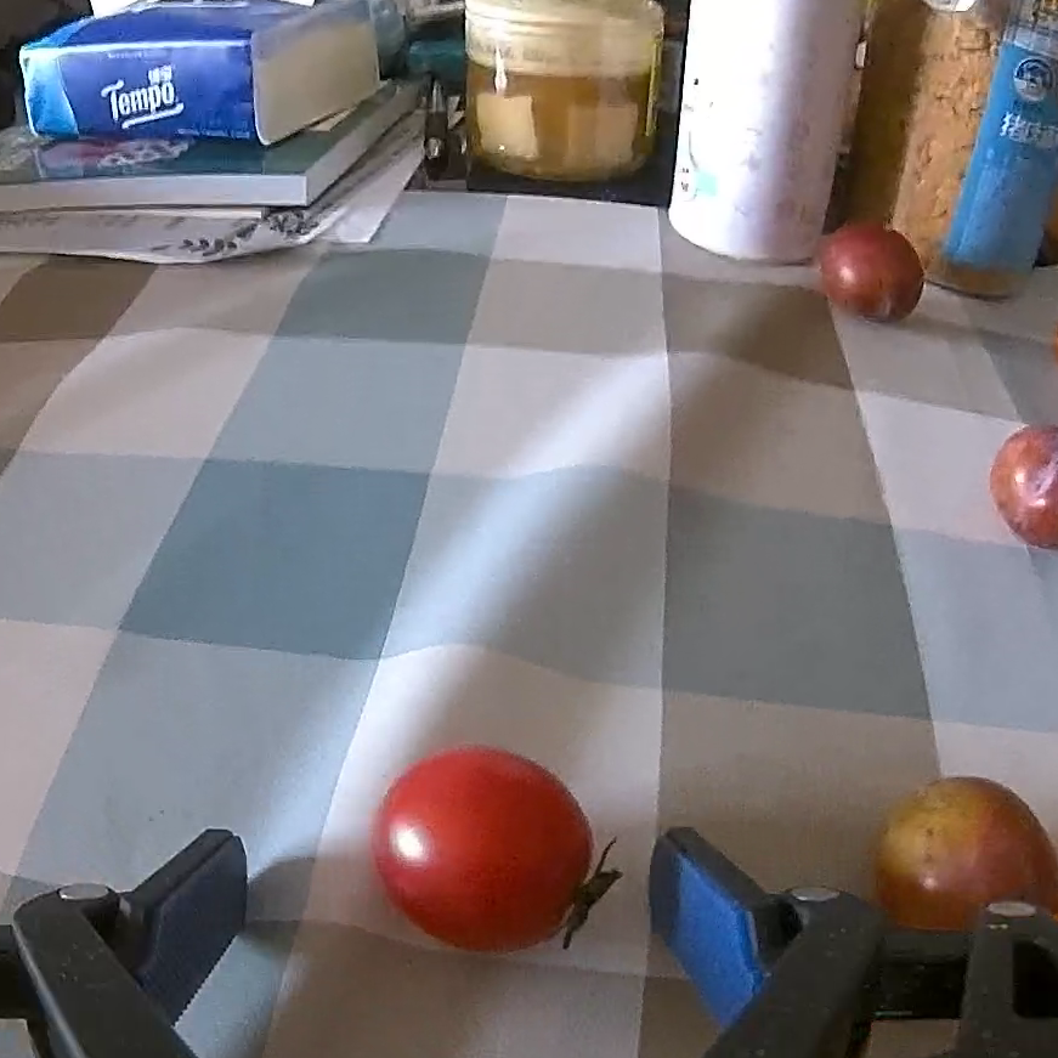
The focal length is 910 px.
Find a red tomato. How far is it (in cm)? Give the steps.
Position in the image: (481, 846)
Edges: (382, 798), (578, 901)
Size in the image = sqrt((578 - 382)^2 + (901 - 798)^2) = 221 px
Real size ≈ 3.7 cm
Distance = focal length * real size / size in the image = 910 * 3.7 / 221 = 15.2 cm
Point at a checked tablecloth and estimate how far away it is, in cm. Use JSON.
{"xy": [323, 524], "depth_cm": 22.6}
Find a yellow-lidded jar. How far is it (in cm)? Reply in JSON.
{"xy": [560, 63], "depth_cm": 32.1}
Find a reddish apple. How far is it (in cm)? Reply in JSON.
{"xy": [962, 846], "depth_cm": 13.2}
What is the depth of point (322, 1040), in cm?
14.1
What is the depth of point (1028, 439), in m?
0.21
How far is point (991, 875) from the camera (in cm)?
12.8
